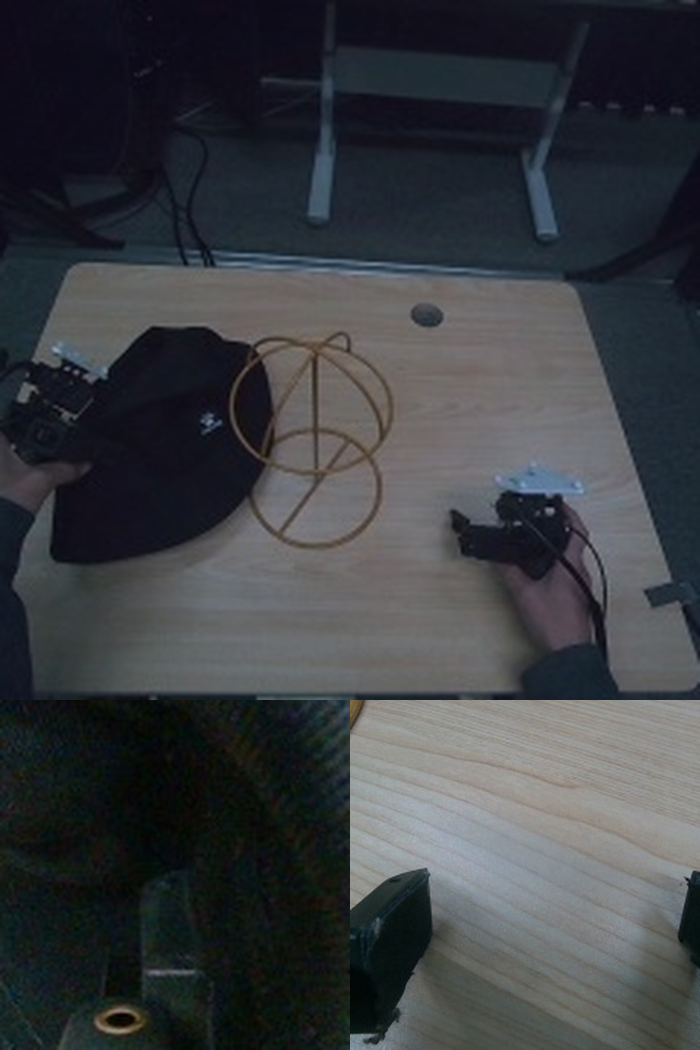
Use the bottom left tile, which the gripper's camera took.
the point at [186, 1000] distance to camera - 8.3 cm
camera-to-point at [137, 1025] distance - 7.7 cm
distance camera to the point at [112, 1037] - 7.4 cm
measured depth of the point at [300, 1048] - 6.4 cm
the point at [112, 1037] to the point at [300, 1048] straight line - 2.3 cm
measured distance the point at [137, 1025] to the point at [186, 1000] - 0.9 cm
